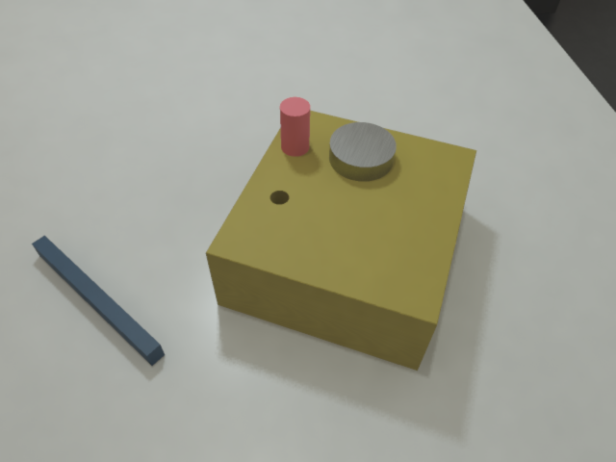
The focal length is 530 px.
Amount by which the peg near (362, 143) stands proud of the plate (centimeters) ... 1.5
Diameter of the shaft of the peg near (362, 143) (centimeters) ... 5.2
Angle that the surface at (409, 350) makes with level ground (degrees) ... 90
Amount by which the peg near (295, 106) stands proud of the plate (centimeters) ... 4.1
